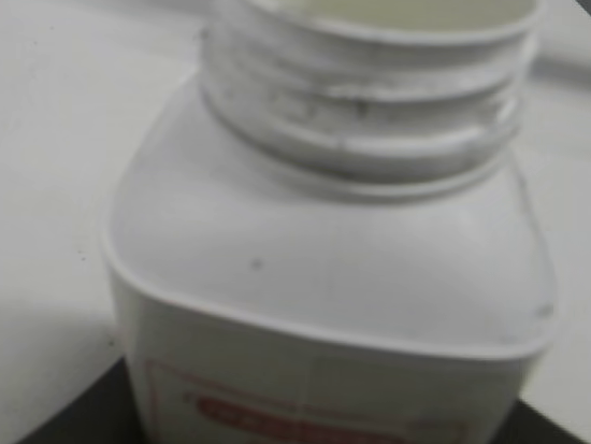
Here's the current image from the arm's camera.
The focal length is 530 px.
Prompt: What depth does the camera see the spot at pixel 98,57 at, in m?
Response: 0.270 meters

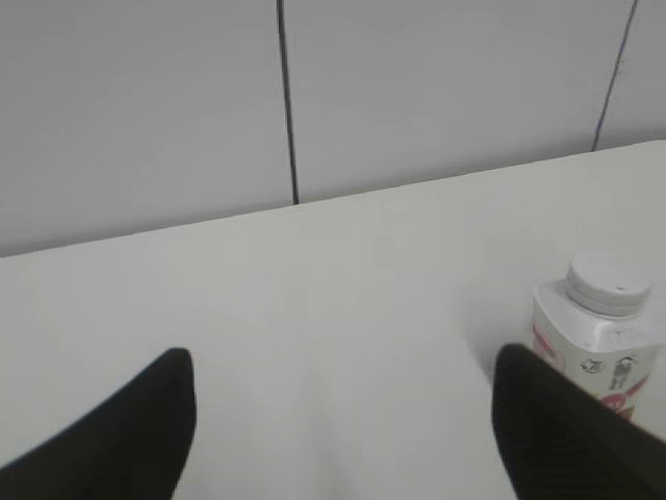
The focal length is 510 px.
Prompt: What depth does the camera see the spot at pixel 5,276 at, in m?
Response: 0.495 meters

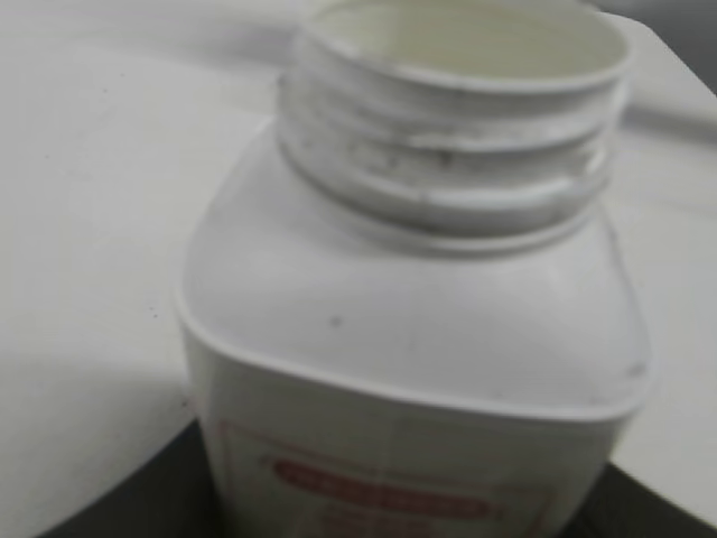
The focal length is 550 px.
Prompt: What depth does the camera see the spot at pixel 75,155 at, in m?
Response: 0.232 meters

